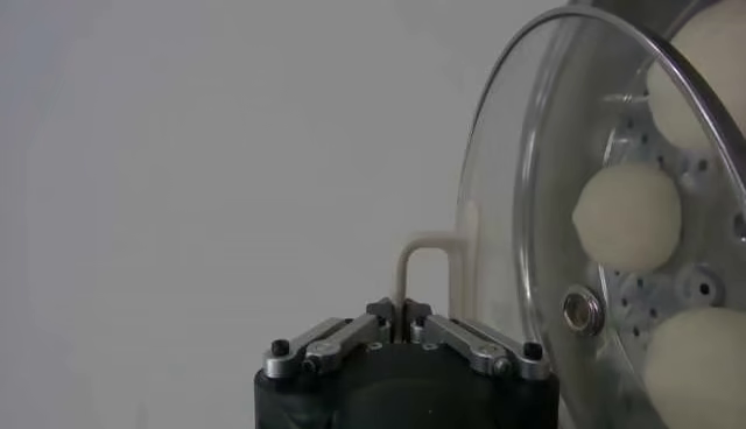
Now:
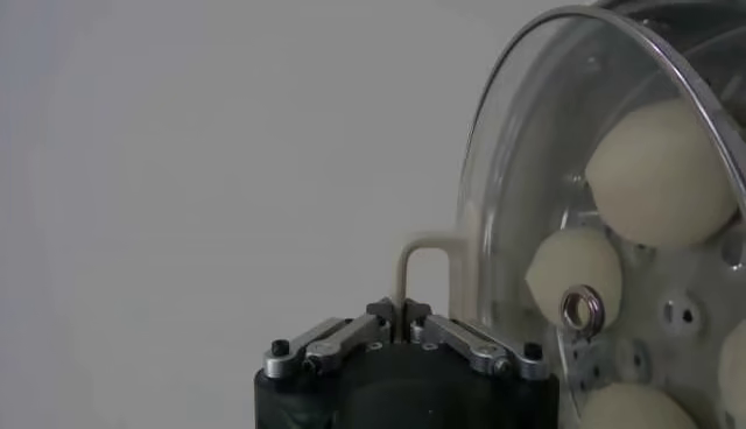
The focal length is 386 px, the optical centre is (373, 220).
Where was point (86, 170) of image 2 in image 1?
[104, 141]
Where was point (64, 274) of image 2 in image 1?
[82, 248]
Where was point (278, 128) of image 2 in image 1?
[298, 95]
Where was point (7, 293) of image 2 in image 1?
[25, 268]
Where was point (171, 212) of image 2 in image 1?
[191, 182]
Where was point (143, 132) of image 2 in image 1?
[161, 101]
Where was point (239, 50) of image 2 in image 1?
[257, 17]
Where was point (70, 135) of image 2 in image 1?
[87, 106]
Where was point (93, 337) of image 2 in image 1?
[113, 312]
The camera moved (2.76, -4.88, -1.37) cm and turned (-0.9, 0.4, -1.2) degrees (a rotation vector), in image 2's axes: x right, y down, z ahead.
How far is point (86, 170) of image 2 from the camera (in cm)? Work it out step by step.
Same point in image 1: (104, 141)
Lens distortion: small
Without the rotation = (104, 141) rotated by (0.9, -0.4, 1.2) degrees = (101, 129)
Disparity in y = 129 − 170 = -41 px
Pixels from centre = 129 − 220 = -91 px
Depth = (focal length × move down − pixels from centre × move ahead) / disparity = (386 × (-4.88) − (-91) × (-1.37)) / (-41) = (-1883.68 − 124.67) / (-41) = -2008.35 / (-41) = 49.0 cm
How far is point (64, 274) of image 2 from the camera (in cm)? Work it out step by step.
Same point in image 1: (82, 248)
Lens distortion: small
Without the rotation = (82, 248) rotated by (0.9, -0.4, 1.2) degrees = (78, 236)
Disparity in y = 236 − 274 = -38 px
Pixels from centre = 236 − 220 = 16 px
Depth = (focal length × move down − pixels from centre × move ahead) / disparity = (386 × (-4.88) − 16 × (-1.37)) / (-38) = (-1883.68 − (-21.92)) / (-38) = -1861.76 / (-38) = 49.0 cm
